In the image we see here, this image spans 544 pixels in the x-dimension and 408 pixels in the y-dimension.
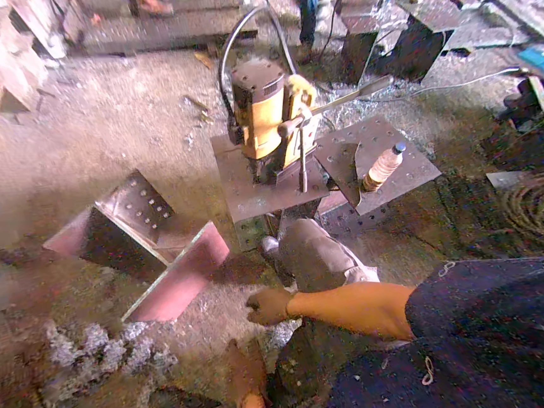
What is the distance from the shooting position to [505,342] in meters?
0.248

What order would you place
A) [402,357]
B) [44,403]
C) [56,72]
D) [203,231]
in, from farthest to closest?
[56,72], [44,403], [203,231], [402,357]

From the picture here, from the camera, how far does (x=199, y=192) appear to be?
53.81 inches

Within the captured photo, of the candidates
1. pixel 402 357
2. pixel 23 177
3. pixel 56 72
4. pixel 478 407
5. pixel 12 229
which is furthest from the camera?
pixel 56 72

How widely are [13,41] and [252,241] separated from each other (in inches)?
83.94

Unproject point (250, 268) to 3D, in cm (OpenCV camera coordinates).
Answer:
(-10.8, 32.8, 117.2)

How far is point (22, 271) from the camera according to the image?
114.4cm

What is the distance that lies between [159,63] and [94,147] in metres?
0.976

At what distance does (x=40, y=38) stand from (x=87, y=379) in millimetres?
2551

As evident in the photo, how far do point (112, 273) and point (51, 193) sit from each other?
65.7 cm

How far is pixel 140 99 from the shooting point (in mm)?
1735

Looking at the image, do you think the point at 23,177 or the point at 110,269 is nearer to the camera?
the point at 110,269

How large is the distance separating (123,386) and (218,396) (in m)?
0.377

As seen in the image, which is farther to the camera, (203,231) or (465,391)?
(203,231)

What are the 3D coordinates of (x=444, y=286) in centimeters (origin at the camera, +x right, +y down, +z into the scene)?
(23.2, 11.1, 30.9)

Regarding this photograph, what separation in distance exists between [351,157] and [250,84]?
576 millimetres

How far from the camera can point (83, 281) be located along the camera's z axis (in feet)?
3.360

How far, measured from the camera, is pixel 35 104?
1.667 meters

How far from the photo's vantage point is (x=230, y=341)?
1.024m

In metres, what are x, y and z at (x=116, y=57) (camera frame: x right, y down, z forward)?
(-1.351, -1.275, 2.003)

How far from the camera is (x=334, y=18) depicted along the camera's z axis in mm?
1652

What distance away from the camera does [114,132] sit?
156.5cm

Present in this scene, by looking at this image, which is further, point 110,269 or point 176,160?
point 176,160
